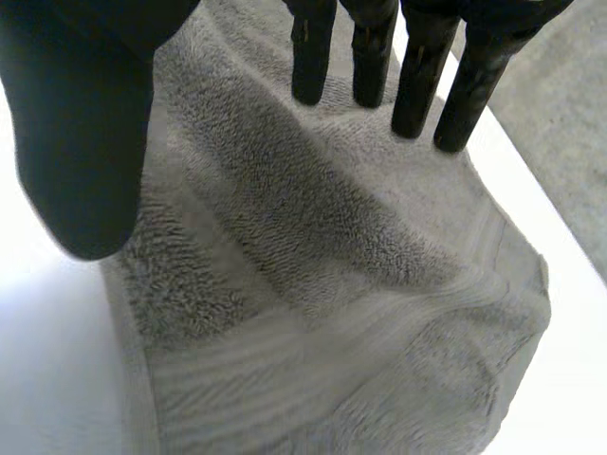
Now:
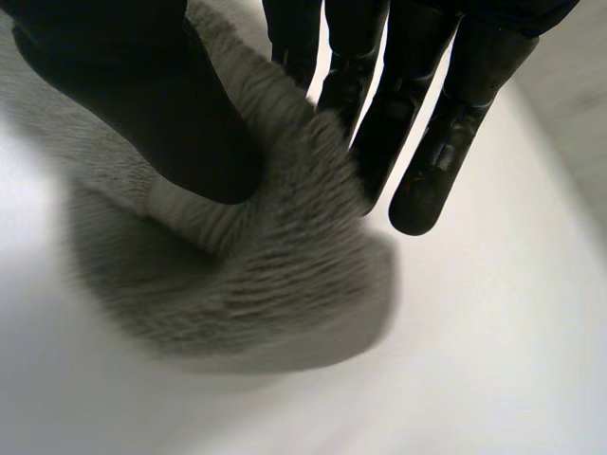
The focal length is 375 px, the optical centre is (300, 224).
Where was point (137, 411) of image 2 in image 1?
out of view
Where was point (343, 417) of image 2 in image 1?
out of view
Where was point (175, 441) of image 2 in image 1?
out of view
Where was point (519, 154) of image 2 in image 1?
[538, 233]
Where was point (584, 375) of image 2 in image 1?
out of view
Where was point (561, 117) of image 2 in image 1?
[576, 193]
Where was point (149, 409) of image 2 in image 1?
out of view
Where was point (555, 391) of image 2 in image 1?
out of view
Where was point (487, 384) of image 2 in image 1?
out of view
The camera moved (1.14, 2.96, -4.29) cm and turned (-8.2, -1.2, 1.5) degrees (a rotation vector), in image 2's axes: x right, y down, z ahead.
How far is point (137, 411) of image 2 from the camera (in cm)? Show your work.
Same point in image 1: out of view, so can't triangulate
Depth by eye ≈ 14.6 cm
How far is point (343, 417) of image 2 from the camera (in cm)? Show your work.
Same point in image 1: out of view, so can't triangulate
Depth by eye ≈ 19.2 cm
